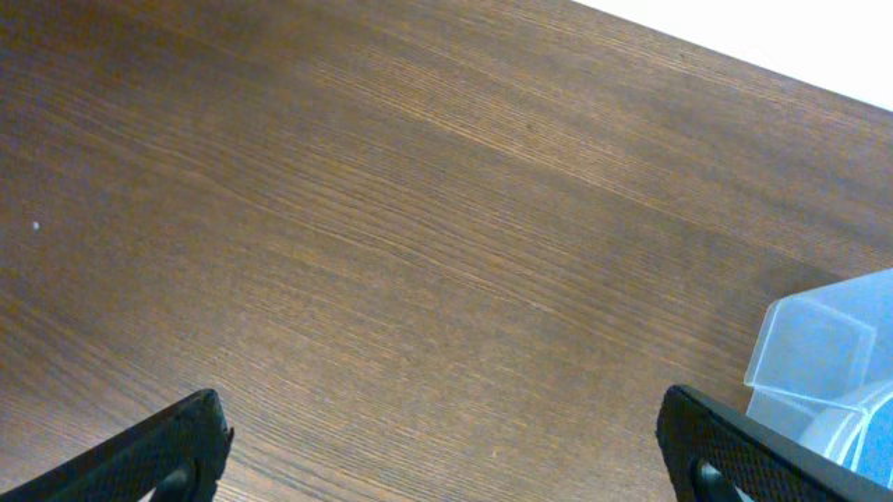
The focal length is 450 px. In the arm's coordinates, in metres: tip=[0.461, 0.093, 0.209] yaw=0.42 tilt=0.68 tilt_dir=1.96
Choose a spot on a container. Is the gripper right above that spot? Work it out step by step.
Container: pixel (819, 370)
Going straight down, the gripper lands at: (438, 374)
Error right in the image ≈ 0.260 m
Error up in the image ≈ 0.006 m
Image right, in the arm's axes = (cos(yaw), sin(yaw)) = (cos(0.42), sin(0.42)) = (0.913, 0.408)
Image up, in the arm's axes = (-sin(yaw), cos(yaw)) = (-0.408, 0.913)
Move = error right · image right + error up · image up = 0.260 · (0.913, 0.408) + 0.006 · (-0.408, 0.913) = (0.235, 0.112) m
New position = tip + move = (0.461, 0.093) + (0.235, 0.112) = (0.696, 0.205) m
Length of the move = √(0.235² + 0.112²) = 0.260 m
Lined up (within 0.02 m)? 0.260 ≥ 0.02, so no
